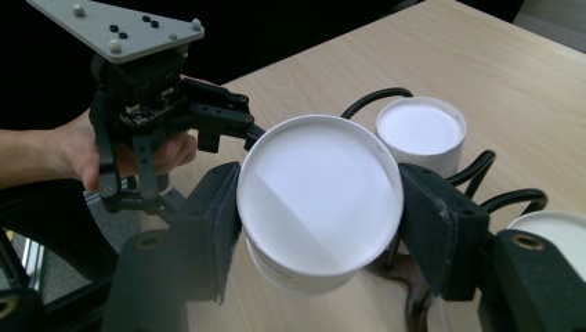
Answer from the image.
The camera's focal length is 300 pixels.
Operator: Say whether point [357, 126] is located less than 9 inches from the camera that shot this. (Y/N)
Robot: Y
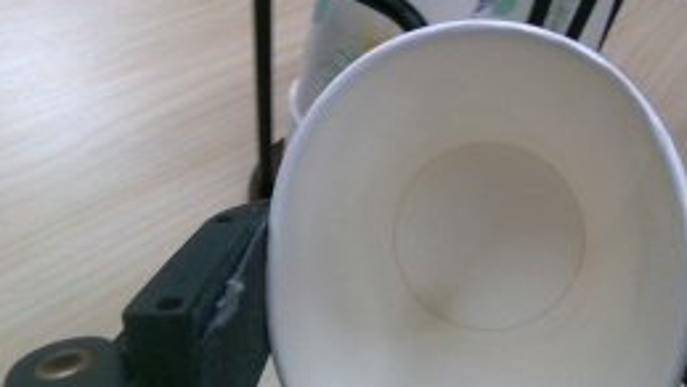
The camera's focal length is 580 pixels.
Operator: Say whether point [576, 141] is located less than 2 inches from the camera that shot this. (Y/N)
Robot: N
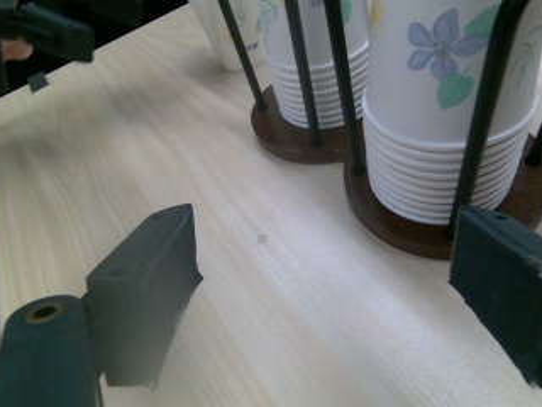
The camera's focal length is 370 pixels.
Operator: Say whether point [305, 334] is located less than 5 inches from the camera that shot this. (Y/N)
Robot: N
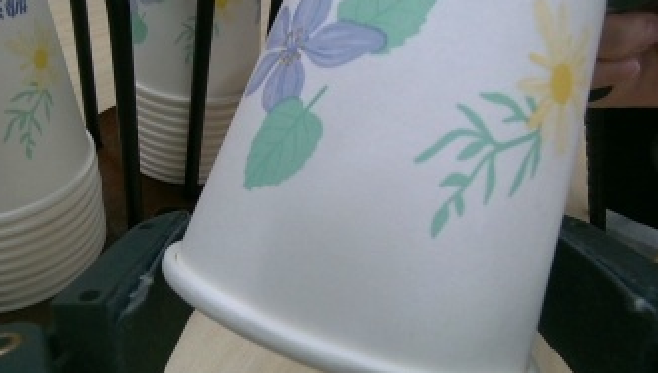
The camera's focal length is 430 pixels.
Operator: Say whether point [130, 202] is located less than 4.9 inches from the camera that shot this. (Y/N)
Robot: N
